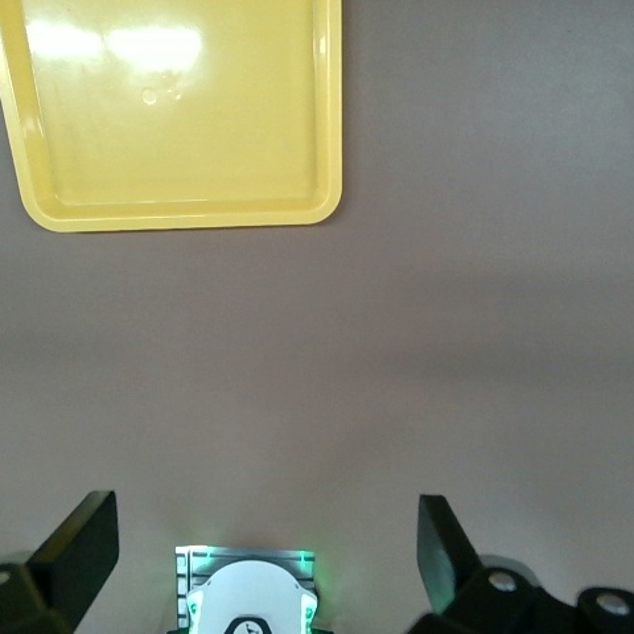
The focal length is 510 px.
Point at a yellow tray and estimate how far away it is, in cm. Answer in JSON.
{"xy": [159, 112], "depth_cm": 52.7}
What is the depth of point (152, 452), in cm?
66.1
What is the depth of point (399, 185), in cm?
55.5
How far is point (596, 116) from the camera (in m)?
0.54
